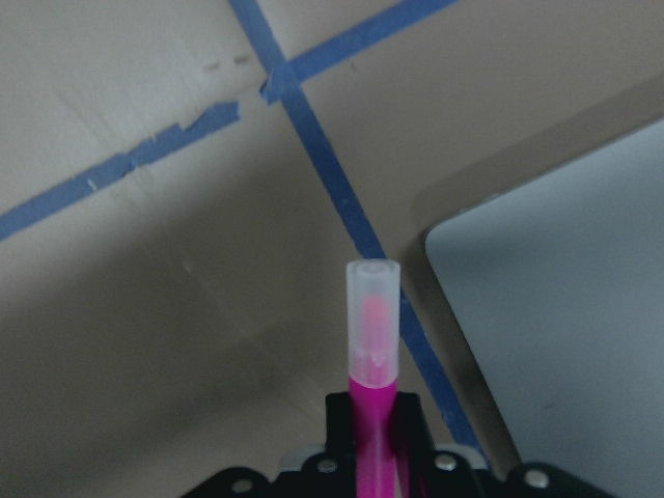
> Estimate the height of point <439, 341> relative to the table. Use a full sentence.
Measured up from the table, point <439, 341> is at 0.0cm.
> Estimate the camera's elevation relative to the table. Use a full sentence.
The lens's height over the table is 20.4cm.
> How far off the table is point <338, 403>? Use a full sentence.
Point <338, 403> is 7.1cm above the table.
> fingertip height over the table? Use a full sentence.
The tool tip's height over the table is 5.7cm.
